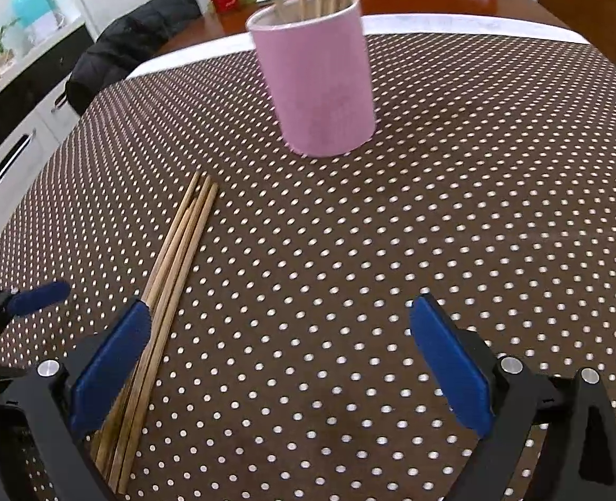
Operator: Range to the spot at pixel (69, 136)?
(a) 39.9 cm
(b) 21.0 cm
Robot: a
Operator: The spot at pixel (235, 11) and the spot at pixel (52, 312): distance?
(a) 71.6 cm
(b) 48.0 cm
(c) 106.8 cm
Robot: a
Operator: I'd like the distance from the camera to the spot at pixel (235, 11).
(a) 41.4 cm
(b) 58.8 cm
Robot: b
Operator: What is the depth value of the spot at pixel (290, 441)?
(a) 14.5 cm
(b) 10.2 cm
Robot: a
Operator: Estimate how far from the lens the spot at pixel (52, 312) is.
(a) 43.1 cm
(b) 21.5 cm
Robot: b
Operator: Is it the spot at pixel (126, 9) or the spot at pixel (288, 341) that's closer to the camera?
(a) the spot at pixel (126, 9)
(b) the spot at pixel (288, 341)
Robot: b
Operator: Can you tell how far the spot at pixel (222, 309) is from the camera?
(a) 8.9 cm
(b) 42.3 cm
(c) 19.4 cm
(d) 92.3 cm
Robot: c
